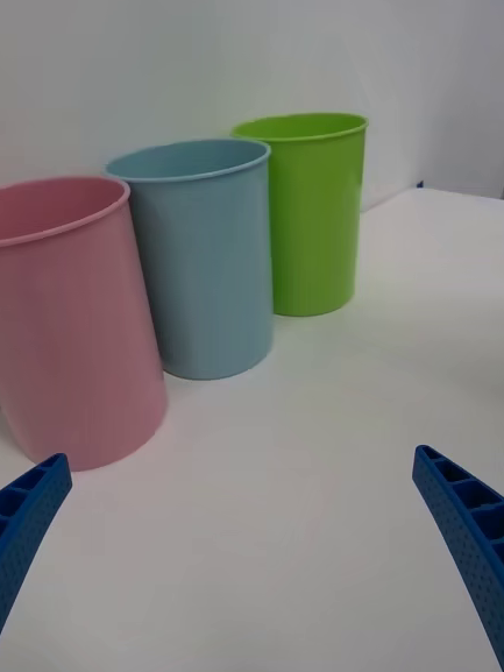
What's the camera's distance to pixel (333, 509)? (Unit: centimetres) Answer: About 35.9cm.
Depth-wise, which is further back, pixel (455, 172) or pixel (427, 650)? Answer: Pixel (455, 172).
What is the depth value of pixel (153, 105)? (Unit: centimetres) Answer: About 49.2cm.
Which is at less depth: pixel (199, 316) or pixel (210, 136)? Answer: Pixel (199, 316).
